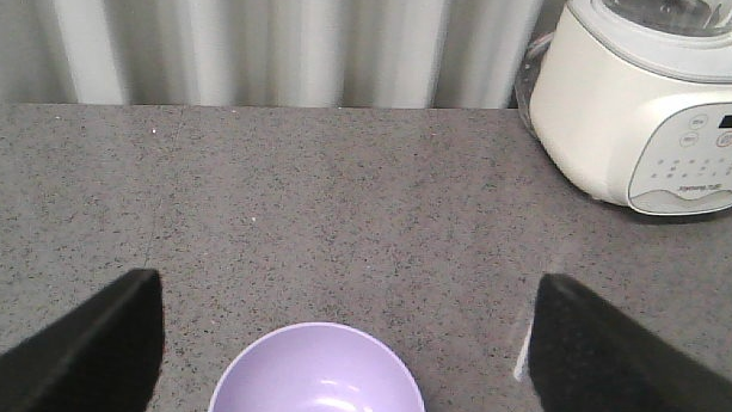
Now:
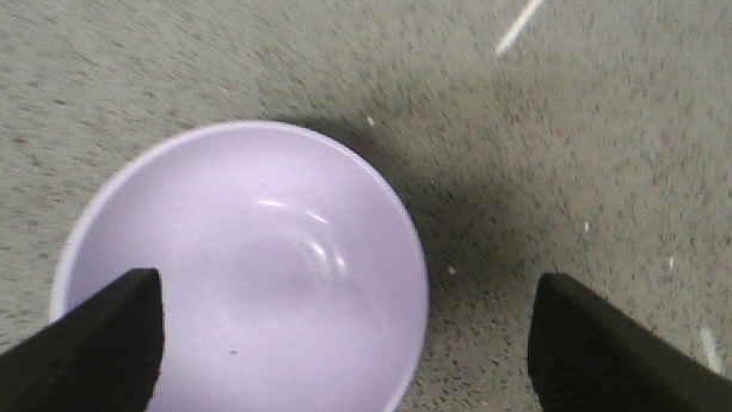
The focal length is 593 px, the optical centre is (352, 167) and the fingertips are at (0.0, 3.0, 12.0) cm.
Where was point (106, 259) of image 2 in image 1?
out of view
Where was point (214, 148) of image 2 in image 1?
[286, 344]
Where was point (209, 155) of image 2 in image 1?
[283, 349]
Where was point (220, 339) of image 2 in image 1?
out of view
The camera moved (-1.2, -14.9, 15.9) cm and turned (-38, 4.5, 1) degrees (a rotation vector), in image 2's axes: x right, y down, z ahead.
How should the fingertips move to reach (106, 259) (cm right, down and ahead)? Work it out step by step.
Same point in image 1: out of view, so can't triangulate
Depth ~ 22.8 cm
Right of the camera = (x - centre x) * depth / focal length = (106 - 352) * 22.8 / 593 = -9.5 cm
Down from the camera = (y - centre y) * depth / focal length = (259 - 167) * 22.8 / 593 = 3.5 cm
Offset = (right, down, depth) - fingertips = (-9.5, 3.5, 22.8) - (0.0, 3.0, 12.0) = (-9.5, 0.5, 10.8) cm
Between the fingers? no
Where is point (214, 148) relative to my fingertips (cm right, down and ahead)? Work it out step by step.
Same point in image 1: (286, 344)
Lens distortion: small
Corrected for the turn = (286, 344) rotated by (38, -4.5, -1) degrees = (234, -64)
Disparity in y = -64 - 148 = -212 px
Pixels from centre = -64 - 167 = -231 px
Depth = (focal length * move down - pixels from centre * move ahead) / disparity = (593 * (-14.9) - (-231) * 15.9) / (-212) = (-8835.7 - (-3672.9)) / (-212) = -5162.8 / (-212) = 24.4 cm
Right of the camera = (x - centre x) * depth / focal length = (214 - 352) * 24.4 / 593 = -5.7 cm
Down from the camera = (y - centre y) * depth / focal length = (148 - 167) * 24.4 / 593 = -0.8 cm
Offset = (right, down, depth) - fingertips = (-5.7, -0.8, 24.4) - (0.0, 3.0, 12.0) = (-5.7, -3.8, 12.4) cm
Between the fingers? no
